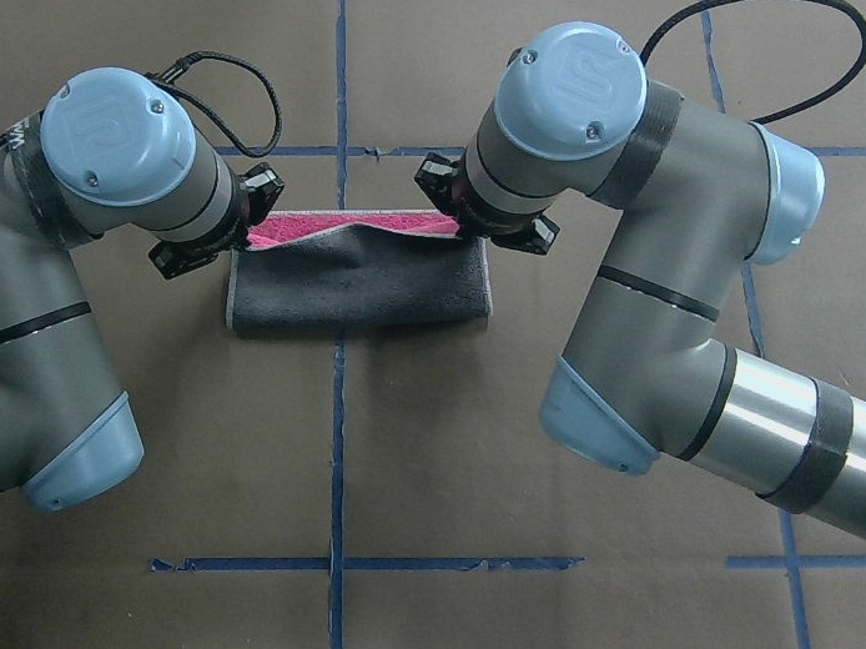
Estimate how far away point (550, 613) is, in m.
0.742
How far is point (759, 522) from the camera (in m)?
0.771
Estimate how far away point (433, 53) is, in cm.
93.9
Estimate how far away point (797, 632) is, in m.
0.739
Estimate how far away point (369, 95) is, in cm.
92.3
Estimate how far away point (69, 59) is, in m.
0.933
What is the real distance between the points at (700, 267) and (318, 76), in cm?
52.9
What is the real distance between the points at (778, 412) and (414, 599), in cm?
37.5
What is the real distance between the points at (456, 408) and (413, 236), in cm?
16.7
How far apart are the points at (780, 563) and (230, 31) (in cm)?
74.3
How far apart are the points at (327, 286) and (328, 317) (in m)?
0.030
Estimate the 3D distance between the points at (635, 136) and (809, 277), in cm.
46.5
